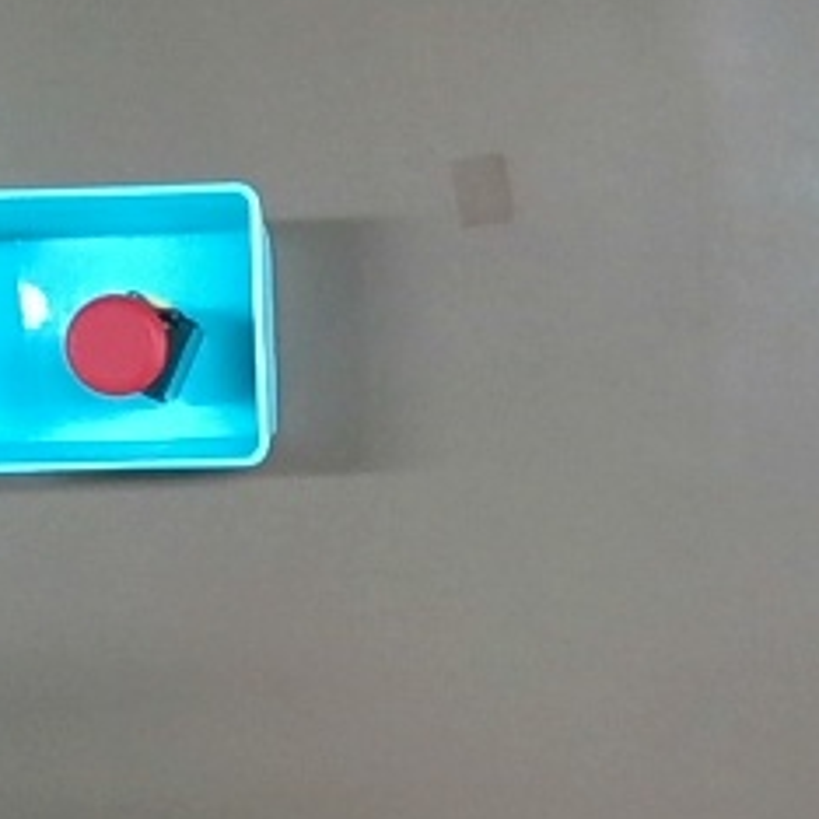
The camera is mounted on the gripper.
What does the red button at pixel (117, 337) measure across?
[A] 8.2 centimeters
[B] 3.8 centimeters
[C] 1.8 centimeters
B
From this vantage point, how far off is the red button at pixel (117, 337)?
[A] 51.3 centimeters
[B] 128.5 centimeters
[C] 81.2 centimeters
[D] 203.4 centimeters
A
